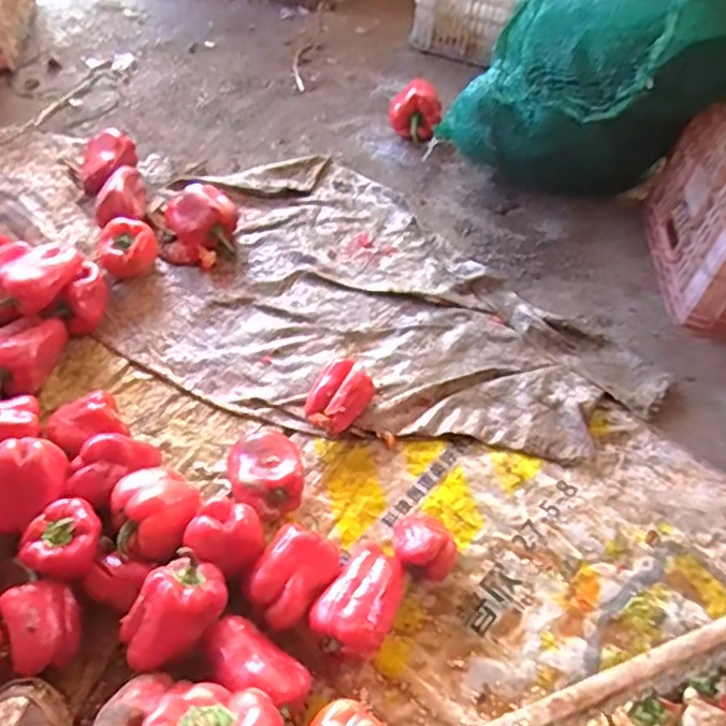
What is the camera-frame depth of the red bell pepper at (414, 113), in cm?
140.1
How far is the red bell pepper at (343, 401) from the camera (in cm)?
97.9
